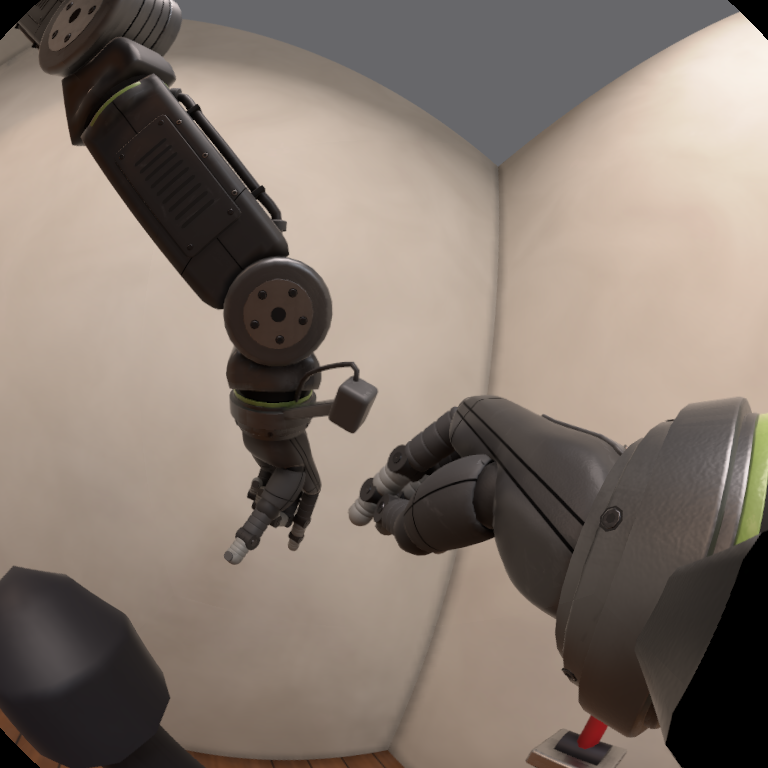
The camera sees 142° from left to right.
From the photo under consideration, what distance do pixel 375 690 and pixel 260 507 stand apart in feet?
2.175

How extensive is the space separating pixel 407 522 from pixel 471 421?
0.126 feet

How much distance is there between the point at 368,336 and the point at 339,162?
0.559 m

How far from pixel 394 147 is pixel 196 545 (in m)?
1.265

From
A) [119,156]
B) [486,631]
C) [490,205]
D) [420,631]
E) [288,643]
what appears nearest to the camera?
[119,156]

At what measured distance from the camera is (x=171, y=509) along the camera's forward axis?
39.7 centimetres

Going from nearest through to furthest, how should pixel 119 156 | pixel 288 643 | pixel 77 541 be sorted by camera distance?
pixel 119 156 < pixel 77 541 < pixel 288 643

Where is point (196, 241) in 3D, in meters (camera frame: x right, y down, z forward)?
(-0.106, -0.081, 0.141)

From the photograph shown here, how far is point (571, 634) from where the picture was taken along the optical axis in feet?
0.098

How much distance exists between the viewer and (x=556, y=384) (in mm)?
611

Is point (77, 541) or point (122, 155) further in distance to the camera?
point (77, 541)

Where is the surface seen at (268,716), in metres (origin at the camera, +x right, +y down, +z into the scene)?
(-0.238, 0.685, 0.340)

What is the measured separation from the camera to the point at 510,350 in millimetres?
788

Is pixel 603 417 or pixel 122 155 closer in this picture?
pixel 122 155

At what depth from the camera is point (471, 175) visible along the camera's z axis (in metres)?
1.101

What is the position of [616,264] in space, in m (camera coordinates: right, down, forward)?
(0.542, -0.278, 0.544)

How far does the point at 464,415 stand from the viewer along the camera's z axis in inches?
4.13

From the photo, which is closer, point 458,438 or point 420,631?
point 458,438

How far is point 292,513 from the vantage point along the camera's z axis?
10.50 inches

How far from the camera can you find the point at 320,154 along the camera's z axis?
2.340 ft

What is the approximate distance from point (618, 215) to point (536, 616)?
93.5 cm

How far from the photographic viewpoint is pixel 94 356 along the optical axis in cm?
37.2

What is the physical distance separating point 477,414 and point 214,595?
0.560m
